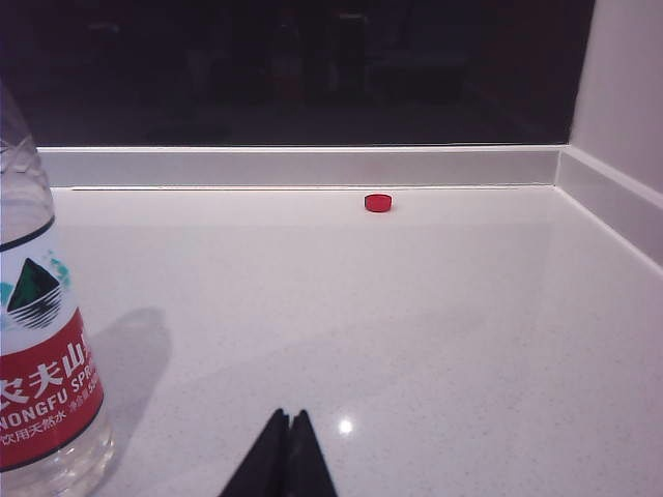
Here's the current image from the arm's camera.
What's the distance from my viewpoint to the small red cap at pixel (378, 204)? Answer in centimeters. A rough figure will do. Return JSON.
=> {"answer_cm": 57}
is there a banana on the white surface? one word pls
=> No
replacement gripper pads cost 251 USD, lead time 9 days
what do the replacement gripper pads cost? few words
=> 251 USD
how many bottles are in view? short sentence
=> There is one bottle in view.
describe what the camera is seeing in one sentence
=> A clear plastic bottle with a red and white label stands at the left of a glossy white surface, with a small red cap near the back edge and the dark gripper tip at the bottom.
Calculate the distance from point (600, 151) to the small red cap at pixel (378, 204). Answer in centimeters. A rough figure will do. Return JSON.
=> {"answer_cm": 28}
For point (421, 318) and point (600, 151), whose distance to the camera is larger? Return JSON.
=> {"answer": "point (600, 151)"}
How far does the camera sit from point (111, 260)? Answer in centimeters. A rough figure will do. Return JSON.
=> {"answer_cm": 45}
